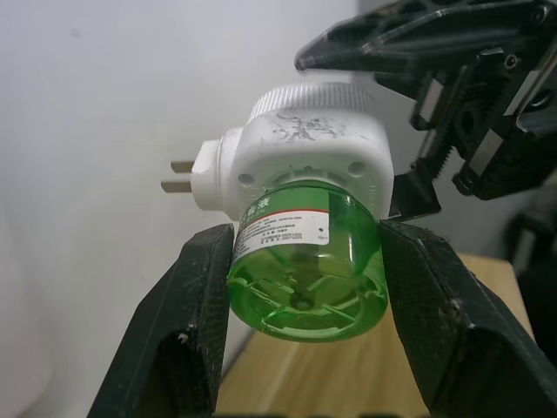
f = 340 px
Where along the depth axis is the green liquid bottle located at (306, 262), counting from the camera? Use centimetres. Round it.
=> 8 cm, roughly.
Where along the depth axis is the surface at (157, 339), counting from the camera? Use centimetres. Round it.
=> 6 cm, roughly.
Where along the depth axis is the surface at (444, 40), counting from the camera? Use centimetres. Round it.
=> 9 cm, roughly.
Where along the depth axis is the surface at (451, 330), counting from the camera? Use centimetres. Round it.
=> 6 cm, roughly.
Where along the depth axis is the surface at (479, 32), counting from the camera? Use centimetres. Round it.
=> 9 cm, roughly.
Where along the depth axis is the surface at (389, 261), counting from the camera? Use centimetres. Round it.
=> 9 cm, roughly.
